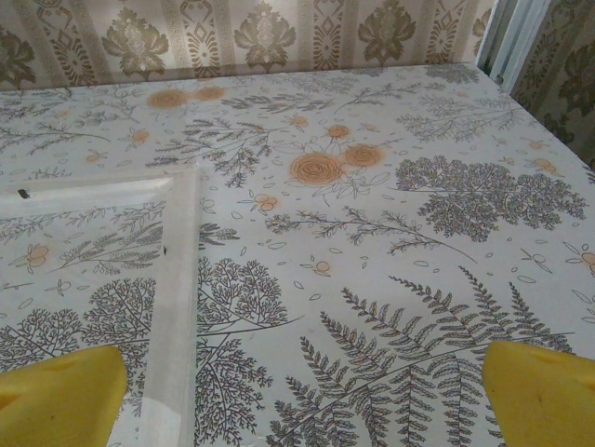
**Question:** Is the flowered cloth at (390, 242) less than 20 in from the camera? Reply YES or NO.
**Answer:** YES.

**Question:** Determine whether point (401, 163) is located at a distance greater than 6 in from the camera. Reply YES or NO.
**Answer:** YES.

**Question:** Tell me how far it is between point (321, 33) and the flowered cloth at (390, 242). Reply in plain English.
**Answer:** Somewhere around 11.6 in.

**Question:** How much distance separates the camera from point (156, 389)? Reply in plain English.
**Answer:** Its depth is about 6.5 in.

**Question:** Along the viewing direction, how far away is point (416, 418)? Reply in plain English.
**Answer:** The camera is 6.2 in from point (416, 418).

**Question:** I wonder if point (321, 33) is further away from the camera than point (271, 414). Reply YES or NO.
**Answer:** YES.

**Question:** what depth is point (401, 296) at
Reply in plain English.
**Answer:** 7.9 in.

